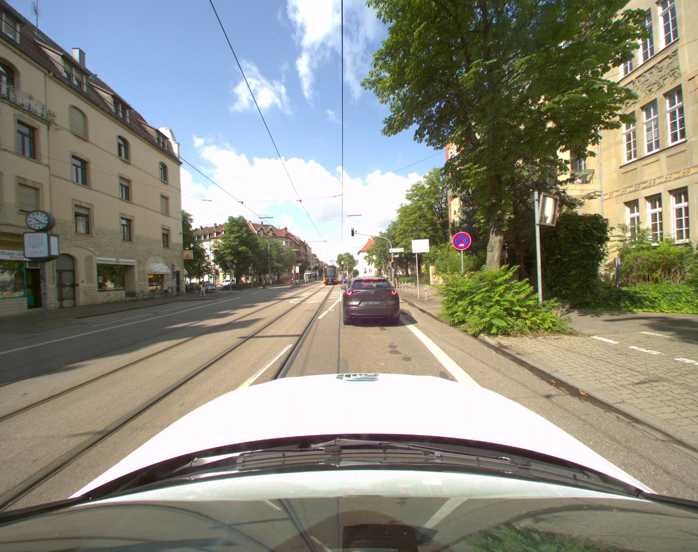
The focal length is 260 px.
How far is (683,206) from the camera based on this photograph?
34.8 ft

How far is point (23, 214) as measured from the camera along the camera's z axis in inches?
555

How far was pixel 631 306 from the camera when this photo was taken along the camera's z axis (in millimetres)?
8102

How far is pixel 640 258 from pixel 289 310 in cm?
1502

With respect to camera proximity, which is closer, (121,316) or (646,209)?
(646,209)

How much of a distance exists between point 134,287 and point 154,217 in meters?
7.29

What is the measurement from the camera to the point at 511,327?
6.28m

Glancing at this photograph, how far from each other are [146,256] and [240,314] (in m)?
19.4

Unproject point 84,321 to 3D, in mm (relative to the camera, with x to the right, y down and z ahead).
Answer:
(-13105, 2262, 12724)

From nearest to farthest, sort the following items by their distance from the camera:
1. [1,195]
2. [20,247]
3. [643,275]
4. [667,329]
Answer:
[667,329]
[643,275]
[1,195]
[20,247]

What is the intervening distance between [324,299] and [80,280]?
17.1 m

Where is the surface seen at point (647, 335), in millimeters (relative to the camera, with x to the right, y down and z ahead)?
(5915, 1203, 5262)

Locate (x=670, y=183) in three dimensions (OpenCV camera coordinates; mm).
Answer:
(13149, -3742, 10859)

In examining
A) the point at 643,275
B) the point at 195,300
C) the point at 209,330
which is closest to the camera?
the point at 209,330

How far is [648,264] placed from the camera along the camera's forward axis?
10.5 meters

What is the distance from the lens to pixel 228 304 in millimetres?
18104

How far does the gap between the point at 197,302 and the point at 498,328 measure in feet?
76.2

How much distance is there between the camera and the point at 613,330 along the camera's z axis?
5.81 metres

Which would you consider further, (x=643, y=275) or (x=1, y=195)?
(x=1, y=195)

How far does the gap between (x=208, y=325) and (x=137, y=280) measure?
2009 centimetres

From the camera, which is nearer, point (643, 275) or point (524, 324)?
point (524, 324)

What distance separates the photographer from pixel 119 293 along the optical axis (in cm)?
2135

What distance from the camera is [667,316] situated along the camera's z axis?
6.84 metres
